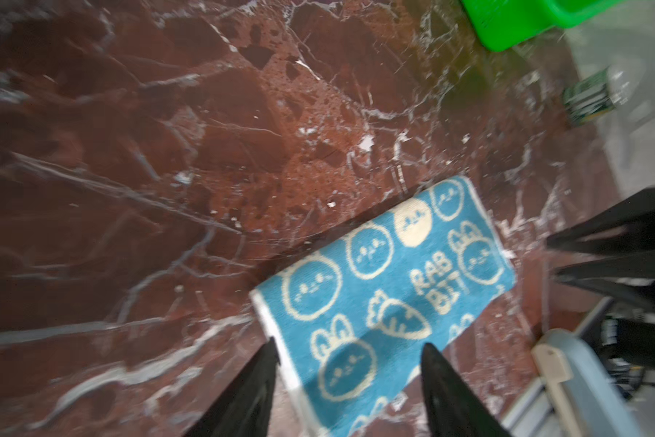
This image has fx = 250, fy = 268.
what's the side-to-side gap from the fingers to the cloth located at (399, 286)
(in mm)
Right: 52 mm
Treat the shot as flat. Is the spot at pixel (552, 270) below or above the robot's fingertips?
Above
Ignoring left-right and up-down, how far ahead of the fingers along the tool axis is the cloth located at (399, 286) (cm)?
Roughly 12.7 cm
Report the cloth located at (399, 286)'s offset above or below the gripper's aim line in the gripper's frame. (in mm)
Down: 78 mm
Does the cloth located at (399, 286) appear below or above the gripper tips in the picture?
Above
